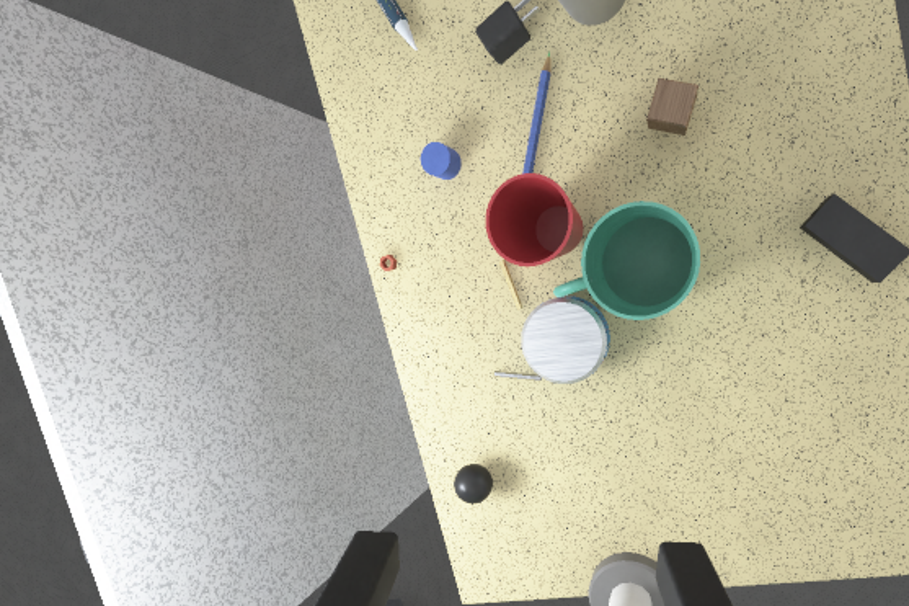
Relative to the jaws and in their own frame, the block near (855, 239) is 26.7 cm to the right, 6.1 cm up and 34.1 cm forward.
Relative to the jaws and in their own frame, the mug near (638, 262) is 10.0 cm to the right, 3.6 cm up and 40.0 cm forward.
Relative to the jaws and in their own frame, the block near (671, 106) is 11.5 cm to the right, 16.9 cm up and 37.8 cm forward.
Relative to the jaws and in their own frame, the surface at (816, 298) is 25.3 cm to the right, 0.8 cm up and 36.2 cm forward.
